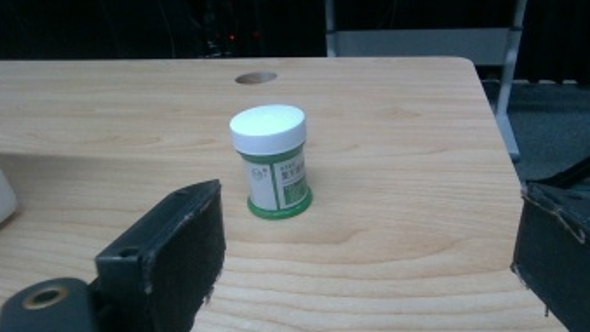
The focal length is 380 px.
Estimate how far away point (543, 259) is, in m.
0.085
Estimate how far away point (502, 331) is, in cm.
14.9
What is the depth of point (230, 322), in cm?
16.0
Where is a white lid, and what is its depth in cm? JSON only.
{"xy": [267, 127], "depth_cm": 19.4}
